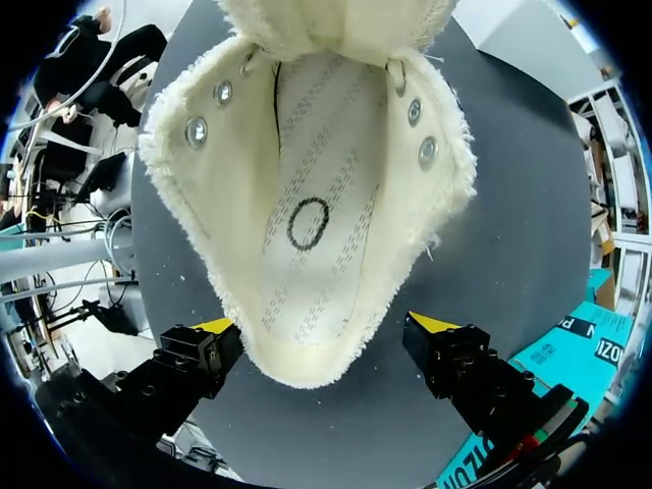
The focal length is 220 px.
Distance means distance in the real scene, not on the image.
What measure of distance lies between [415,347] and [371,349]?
0.07 m

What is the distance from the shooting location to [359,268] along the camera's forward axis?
0.13 meters

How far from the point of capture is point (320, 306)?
5.24 inches

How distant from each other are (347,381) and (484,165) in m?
0.22

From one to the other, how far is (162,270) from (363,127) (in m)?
0.19

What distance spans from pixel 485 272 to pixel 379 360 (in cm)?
11.6

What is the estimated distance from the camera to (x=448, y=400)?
0.515ft

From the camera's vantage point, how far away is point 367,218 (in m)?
0.13

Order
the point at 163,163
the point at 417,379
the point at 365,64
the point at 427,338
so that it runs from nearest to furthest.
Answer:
the point at 163,163, the point at 427,338, the point at 365,64, the point at 417,379

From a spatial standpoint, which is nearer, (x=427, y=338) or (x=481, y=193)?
(x=427, y=338)

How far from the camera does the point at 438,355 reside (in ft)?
0.23

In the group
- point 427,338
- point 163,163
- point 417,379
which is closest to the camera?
point 163,163

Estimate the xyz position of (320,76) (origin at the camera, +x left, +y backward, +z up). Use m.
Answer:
(0.004, -0.127, 0.123)

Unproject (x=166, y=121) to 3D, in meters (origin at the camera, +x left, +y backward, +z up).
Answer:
(0.040, -0.037, 0.030)

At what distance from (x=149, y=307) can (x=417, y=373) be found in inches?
9.91

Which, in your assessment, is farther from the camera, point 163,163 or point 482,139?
point 482,139

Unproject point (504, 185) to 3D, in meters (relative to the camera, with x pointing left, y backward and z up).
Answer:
(-0.163, -0.140, 0.050)

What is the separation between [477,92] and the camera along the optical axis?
0.13 metres

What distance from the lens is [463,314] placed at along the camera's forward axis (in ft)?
0.48

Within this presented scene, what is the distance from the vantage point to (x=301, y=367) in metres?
0.11

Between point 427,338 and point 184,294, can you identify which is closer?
point 427,338

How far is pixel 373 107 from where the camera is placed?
12.9 centimetres

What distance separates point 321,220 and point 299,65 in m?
0.12
